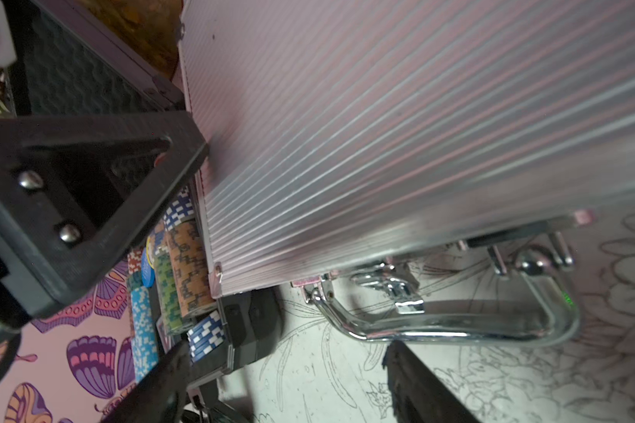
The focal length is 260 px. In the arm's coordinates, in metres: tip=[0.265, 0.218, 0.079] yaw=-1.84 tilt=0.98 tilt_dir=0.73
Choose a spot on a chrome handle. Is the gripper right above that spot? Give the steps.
Chrome handle: pixel (548, 326)
Going straight down, the gripper lands at: (393, 311)
Offset right in the image ≈ 0.060 m
Offset up in the image ≈ 0.015 m (measured parallel to the ground, though from here the point appears below the landing spot)
Image right, in the arm's axes = (cos(yaw), sin(yaw)) = (cos(-1.84), sin(-1.84)) = (-0.266, -0.964)
Image up, in the arm's axes = (-sin(yaw), cos(yaw)) = (0.964, -0.266)
Move = offset right × image right + offset up × image up = 0.060 × (-0.266, -0.964) + 0.015 × (0.964, -0.266) = (-0.002, -0.062) m
Goal = tip + move = (0.265, 0.218) + (-0.002, -0.062) = (0.263, 0.156) m
Length of the move = √((-0.002)² + (-0.062)²) = 0.062 m
Lined up (within 0.02 m)? 0.062 ≥ 0.02, so no
